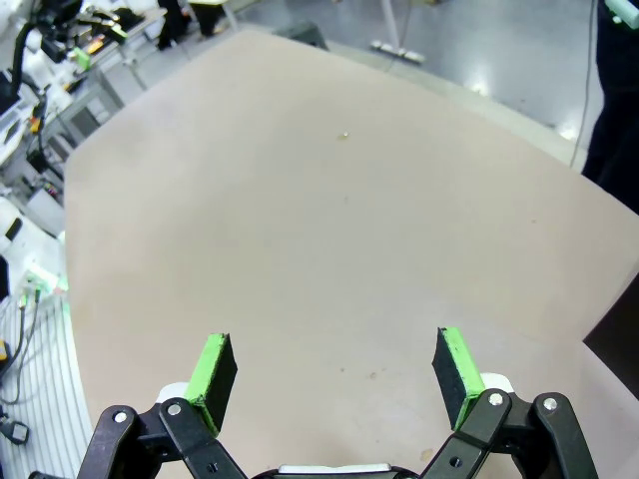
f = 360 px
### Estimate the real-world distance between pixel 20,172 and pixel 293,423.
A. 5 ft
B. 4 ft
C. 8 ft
C

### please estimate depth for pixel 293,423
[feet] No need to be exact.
1 ft

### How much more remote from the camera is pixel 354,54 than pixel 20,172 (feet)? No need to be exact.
2 ft

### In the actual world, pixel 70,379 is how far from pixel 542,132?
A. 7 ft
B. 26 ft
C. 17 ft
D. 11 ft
A

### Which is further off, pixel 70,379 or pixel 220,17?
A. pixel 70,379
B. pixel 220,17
B

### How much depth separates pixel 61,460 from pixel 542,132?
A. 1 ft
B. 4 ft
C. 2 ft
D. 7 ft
B

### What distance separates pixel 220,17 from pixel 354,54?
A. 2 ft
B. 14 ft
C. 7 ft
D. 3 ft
C

